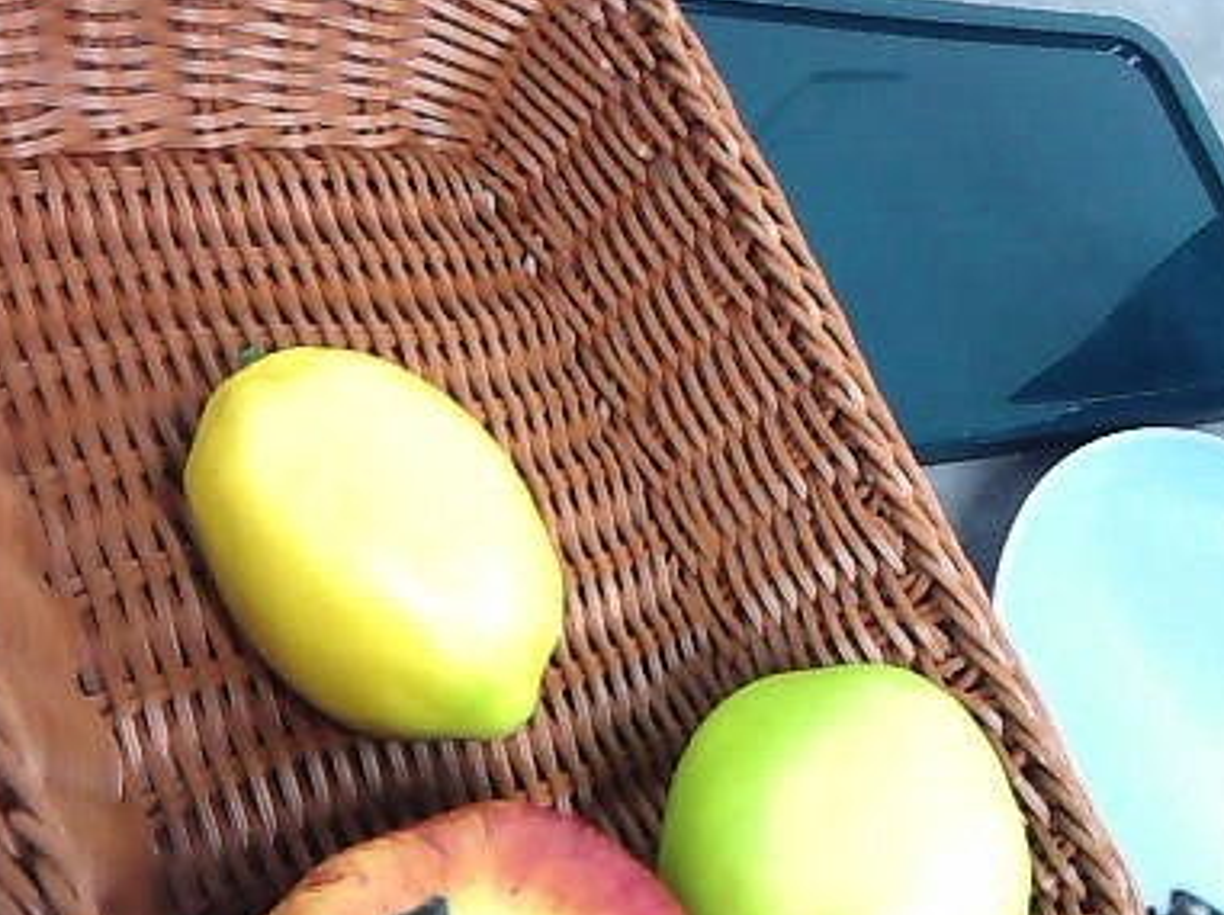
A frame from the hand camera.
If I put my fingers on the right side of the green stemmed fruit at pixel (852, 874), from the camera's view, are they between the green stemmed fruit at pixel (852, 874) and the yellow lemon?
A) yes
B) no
B
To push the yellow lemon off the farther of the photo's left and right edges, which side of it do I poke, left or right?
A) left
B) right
A
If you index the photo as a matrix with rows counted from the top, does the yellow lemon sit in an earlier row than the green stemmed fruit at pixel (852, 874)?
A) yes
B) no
A
